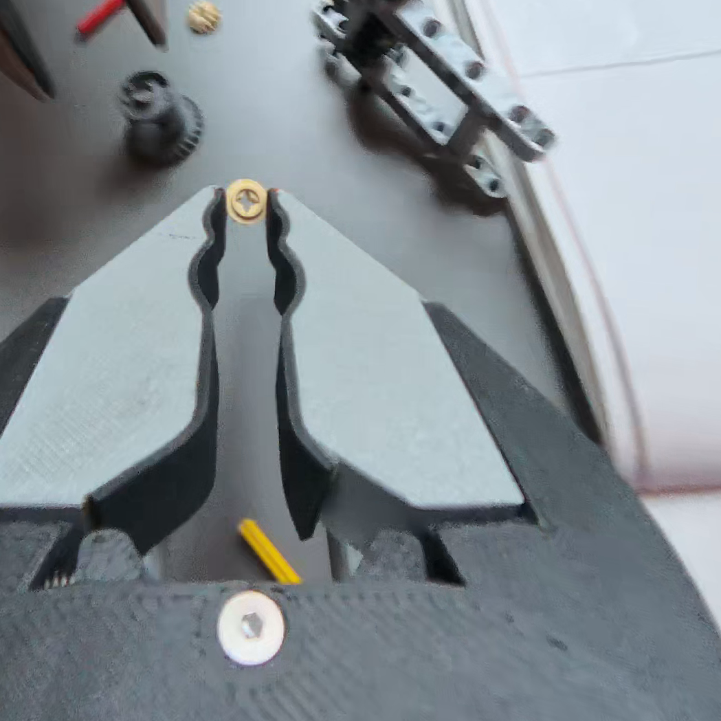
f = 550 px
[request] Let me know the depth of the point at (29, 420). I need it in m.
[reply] Approx. 0.069 m
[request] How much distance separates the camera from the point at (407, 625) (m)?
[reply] Approx. 0.058 m
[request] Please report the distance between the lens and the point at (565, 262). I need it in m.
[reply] Approx. 0.157 m
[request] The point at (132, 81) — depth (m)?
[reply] Approx. 0.161 m
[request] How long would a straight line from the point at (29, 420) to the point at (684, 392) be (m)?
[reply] Approx. 0.147 m
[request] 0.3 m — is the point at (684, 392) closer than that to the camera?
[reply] Yes
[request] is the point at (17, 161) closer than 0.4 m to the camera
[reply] Yes
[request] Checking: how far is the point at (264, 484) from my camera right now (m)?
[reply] Approx. 0.168 m
